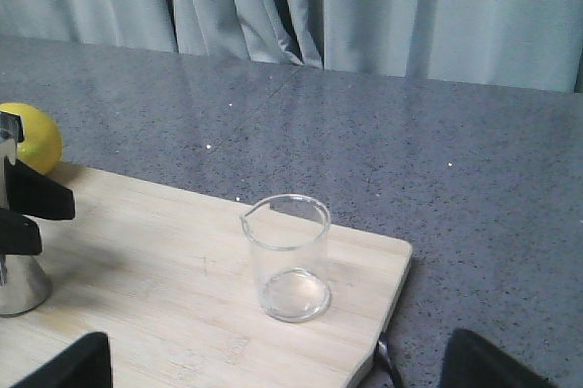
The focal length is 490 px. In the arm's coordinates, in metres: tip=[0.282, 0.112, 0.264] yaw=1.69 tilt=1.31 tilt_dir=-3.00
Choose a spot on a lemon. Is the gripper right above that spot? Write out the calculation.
Lemon: at (39, 151)
Going straight down, the gripper lands: below the image
Offset right in the image: about -0.197 m
Offset up in the image: about 0.289 m
Image right, in the arm's axes = (cos(yaw), sin(yaw)) = (cos(1.69), sin(1.69)) = (-0.119, 0.993)
Image up, in the arm's axes = (-sin(yaw), cos(yaw)) = (-0.993, -0.119)
Move = offset right * image right + offset up * image up = -0.197 * (-0.119, 0.993) + 0.289 * (-0.993, -0.119) = (-0.264, -0.230) m
Target = tip + move = (0.282, 0.112) + (-0.264, -0.230) = (0.018, -0.118) m
Length of the move = sqrt((-0.264)^2 + (-0.230)^2) = 0.350 m
Lined up (within 0.02 m)? 0.350 >= 0.02, so no
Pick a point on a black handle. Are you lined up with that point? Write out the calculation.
Black handle: at (383, 356)
Going straight down, the gripper lands: below the image
Offset right in the image: about 0.044 m
Offset up in the image: about 0.108 m
Image right, in the arm's axes = (cos(yaw), sin(yaw)) = (cos(1.69), sin(1.69)) = (-0.119, 0.993)
Image up, in the arm's axes = (-sin(yaw), cos(yaw)) = (-0.993, -0.119)
Move = offset right * image right + offset up * image up = 0.044 * (-0.119, 0.993) + 0.108 * (-0.993, -0.119) = (-0.112, 0.031) m
Target = tip + move = (0.282, 0.112) + (-0.112, 0.031) = (0.170, 0.143) m
Length of the move = sqrt((-0.112)^2 + 0.031^2) = 0.116 m
Lined up (within 0.02 m)? 0.116 >= 0.02, so no
